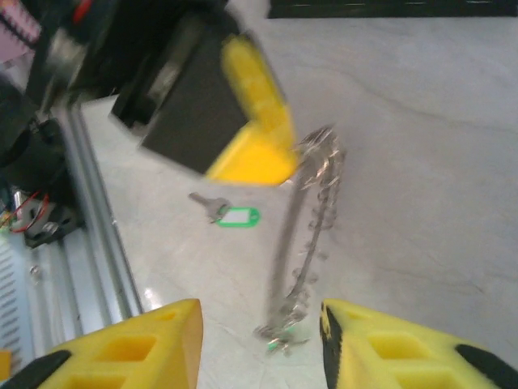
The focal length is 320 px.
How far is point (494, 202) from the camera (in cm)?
31.0
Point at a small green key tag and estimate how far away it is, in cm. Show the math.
Position in the image: (239, 216)
Opposite edges: (222, 217), (260, 217)
Apparent size = 260 - 222 = 38 px
Physical size ≈ 4.1 cm
Distance = focal length · physical size / apparent size = 320 · 4.1 / 38 = 34.5 cm
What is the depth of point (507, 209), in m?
0.305
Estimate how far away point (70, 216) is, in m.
0.371
